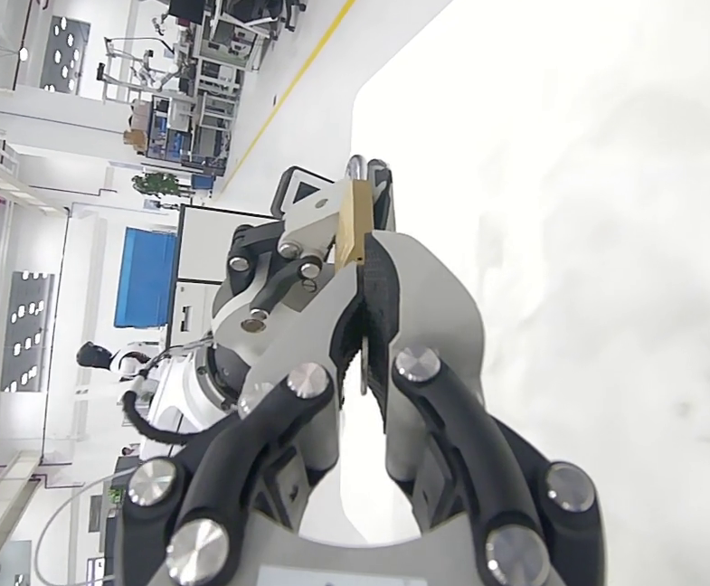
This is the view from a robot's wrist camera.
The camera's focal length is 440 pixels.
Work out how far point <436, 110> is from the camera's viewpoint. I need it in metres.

0.412 meters

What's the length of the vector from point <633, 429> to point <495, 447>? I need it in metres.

0.214 meters

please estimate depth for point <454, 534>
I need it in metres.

0.072 meters

